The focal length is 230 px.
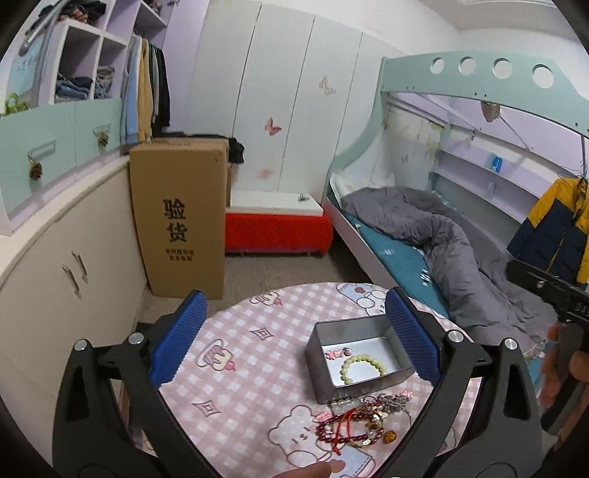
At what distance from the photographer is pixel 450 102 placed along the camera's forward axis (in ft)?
5.299

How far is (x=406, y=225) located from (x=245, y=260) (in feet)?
3.517

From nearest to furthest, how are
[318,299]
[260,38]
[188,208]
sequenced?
[318,299]
[188,208]
[260,38]

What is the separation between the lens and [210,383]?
0.217 meters

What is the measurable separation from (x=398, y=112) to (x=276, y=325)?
1.913 metres

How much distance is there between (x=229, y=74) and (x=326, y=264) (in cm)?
151.5

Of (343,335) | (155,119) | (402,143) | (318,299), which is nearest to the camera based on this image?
(343,335)

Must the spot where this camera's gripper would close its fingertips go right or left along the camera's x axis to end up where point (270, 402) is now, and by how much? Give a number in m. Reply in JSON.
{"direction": "left", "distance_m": 0.031}

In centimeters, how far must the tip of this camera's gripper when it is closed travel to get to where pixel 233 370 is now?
20.4

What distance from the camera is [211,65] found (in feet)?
3.748

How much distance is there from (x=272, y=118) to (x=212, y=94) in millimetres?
458

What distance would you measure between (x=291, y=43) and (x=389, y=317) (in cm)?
170.2

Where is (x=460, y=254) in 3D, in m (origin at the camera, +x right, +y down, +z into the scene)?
(0.746, 0.125, 0.832)

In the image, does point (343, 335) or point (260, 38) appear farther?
point (260, 38)

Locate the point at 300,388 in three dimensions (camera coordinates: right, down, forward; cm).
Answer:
(0.5, 20.5, 23.6)

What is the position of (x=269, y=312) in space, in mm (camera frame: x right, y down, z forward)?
(-43, 136, 342)

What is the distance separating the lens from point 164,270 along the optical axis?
40.19 inches

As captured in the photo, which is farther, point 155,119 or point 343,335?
point 155,119

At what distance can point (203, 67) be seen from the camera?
1.134 m

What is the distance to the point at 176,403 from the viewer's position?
0.177 m

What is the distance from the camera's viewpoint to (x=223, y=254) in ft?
3.560

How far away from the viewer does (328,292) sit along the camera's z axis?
40.5 cm

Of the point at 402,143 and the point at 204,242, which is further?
the point at 402,143

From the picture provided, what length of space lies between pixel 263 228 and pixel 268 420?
4.212ft

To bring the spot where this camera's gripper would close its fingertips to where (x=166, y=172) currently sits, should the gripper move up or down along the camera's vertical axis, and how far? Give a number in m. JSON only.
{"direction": "up", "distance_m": 0.255}

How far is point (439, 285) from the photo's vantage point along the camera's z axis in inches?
33.94

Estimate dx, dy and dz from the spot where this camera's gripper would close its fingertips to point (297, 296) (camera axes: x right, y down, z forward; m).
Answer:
(0.003, 0.086, 0.254)
